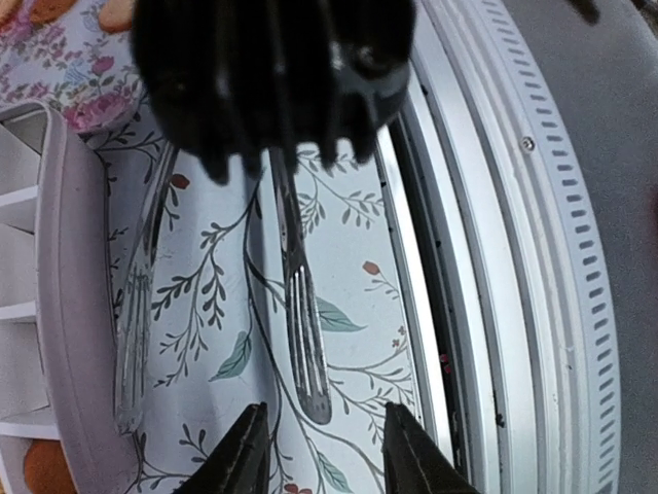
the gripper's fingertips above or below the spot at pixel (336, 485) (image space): above
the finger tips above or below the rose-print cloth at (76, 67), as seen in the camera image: below
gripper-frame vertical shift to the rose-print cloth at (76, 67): up 0.12 metres
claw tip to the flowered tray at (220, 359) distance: 0.07 metres
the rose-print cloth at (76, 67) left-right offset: left 0.16 metres
